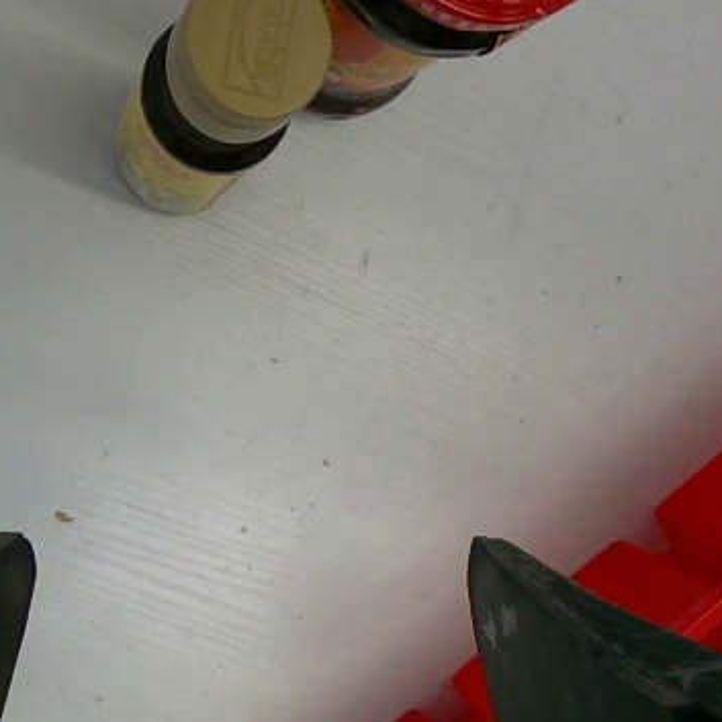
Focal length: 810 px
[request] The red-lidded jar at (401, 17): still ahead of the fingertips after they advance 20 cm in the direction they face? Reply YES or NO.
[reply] NO.
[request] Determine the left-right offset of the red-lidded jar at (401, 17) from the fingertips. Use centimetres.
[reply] right by 3.4
